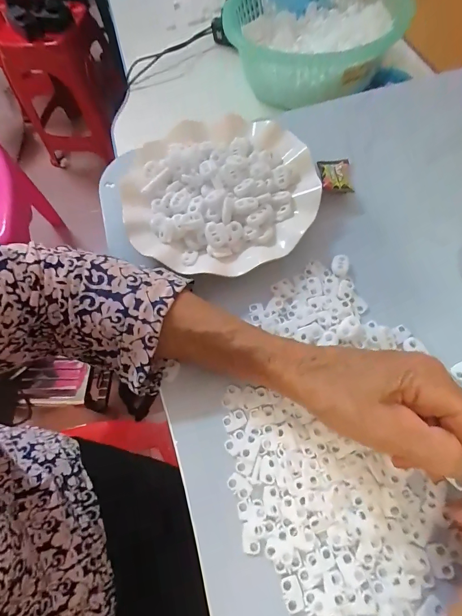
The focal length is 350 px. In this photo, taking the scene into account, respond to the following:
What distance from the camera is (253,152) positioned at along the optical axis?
350 millimetres

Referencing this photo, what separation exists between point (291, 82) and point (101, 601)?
60.1 centimetres

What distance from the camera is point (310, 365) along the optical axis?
210mm

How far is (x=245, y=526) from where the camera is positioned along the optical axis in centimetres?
23.4

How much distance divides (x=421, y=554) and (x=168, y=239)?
0.299 meters

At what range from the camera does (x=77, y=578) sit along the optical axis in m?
0.303

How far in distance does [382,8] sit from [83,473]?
69.6 centimetres

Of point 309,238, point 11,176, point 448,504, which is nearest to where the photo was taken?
point 448,504

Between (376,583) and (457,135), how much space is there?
40.7 centimetres

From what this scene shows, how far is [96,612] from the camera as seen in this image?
0.292m

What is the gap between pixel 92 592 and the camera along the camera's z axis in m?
0.297

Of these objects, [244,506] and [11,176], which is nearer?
[244,506]

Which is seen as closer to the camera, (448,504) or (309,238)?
(448,504)

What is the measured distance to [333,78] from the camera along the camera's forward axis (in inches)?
17.60

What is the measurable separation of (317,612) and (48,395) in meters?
0.796

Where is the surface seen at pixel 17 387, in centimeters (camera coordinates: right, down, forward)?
(-51.4, 19.1, 83.2)

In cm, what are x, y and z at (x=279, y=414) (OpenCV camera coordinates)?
(3.7, 8.1, 26.2)

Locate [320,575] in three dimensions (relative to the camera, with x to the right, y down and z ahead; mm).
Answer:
(57, 170, 220)

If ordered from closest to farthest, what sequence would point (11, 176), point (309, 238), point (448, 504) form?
point (448, 504)
point (309, 238)
point (11, 176)

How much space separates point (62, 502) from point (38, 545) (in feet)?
0.117

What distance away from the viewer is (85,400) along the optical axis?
850mm

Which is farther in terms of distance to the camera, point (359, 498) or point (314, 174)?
point (314, 174)

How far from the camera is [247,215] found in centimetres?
31.3
